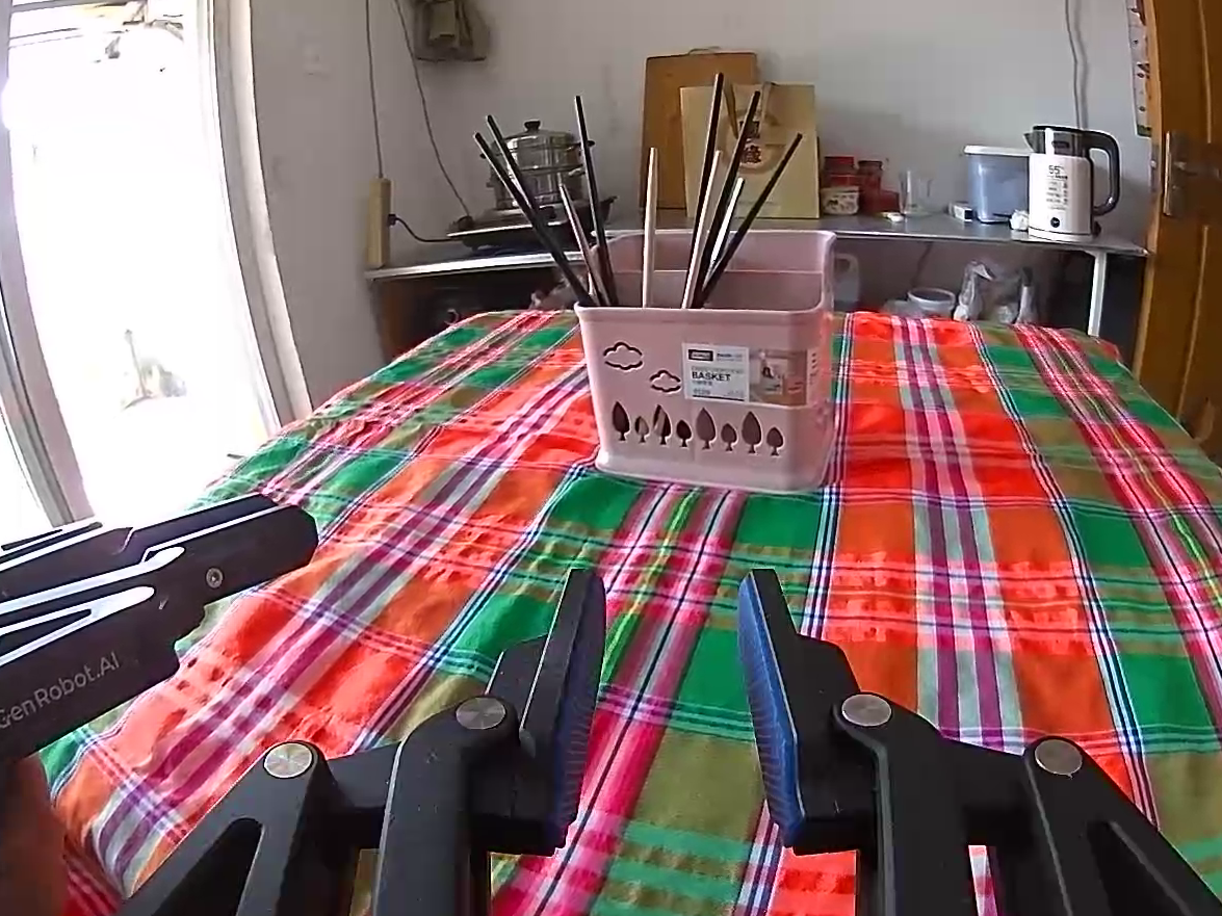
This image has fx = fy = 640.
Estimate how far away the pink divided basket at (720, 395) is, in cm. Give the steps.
Actual size: about 14.6 cm
Edges: (586, 360), (830, 362)
Size in the image = sqrt((830 - 586)^2 + (362 - 360)^2) = 244 px
Depth = focal length * actual size / size in the image = 640 * 14.6 / 244 = 38.3 cm
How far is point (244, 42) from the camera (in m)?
1.015
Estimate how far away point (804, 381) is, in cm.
34.7
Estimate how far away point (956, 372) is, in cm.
53.0
